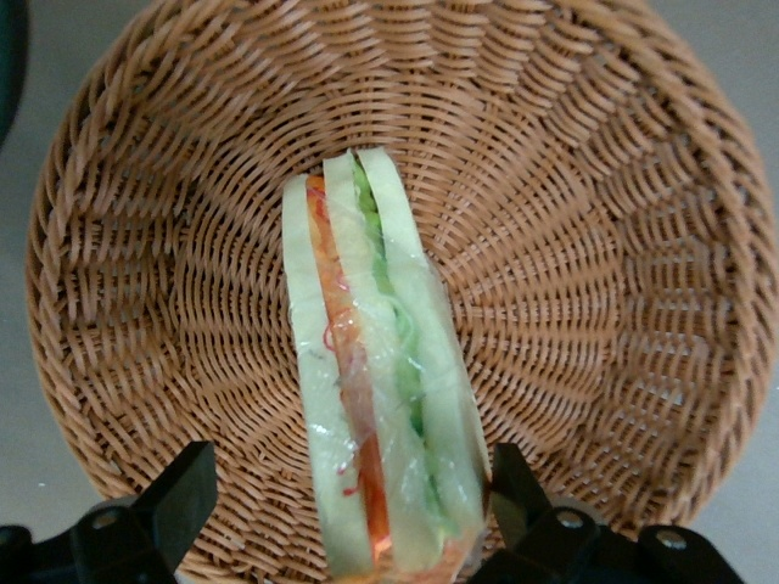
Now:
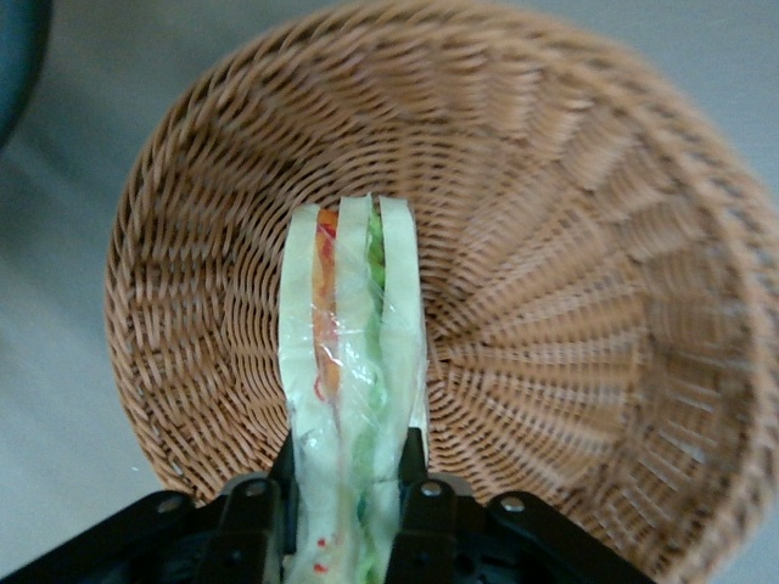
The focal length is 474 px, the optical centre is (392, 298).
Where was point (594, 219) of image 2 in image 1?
[577, 176]
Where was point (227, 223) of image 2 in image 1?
[182, 177]
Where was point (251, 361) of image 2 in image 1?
[205, 340]
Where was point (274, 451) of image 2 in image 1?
[230, 443]
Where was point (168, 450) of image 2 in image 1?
[106, 445]
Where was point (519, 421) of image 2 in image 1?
[505, 384]
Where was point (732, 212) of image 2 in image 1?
[723, 152]
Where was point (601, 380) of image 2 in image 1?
[583, 337]
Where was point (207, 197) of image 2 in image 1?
[163, 143]
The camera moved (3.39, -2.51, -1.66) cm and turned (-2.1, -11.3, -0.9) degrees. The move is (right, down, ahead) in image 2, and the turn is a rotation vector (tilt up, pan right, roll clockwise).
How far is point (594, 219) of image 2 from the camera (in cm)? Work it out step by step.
Match in image 1: (577, 176)
Lens distortion: small
Without the rotation = (577, 176) rotated by (2.1, 11.3, 0.9) degrees = (701, 147)
Shift in x = 701 - 594 = 107 px
Pixels from centre = 701 - 392 = 309 px
Depth = (focal length * move right - pixels from centre * move ahead) / shift = (474 * 3.39 - 309 * (-1.66)) / 107 = (1606.86 - (-512.94)) / 107 = 2119.8 / 107 = 19.8 cm
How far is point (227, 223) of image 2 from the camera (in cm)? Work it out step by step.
Match in image 1: (182, 177)
Lens distortion: small
Without the rotation = (182, 177) rotated by (2.1, 11.3, 0.9) degrees = (287, 164)
Shift in x = 287 - 227 = 60 px
Pixels from centre = 287 - 392 = -105 px
Depth = (focal length * move right - pixels from centre * move ahead) / shift = (474 * 3.39 - (-105) * (-1.66)) / 60 = (1606.86 - 174.3) / 60 = 1432.56 / 60 = 23.9 cm
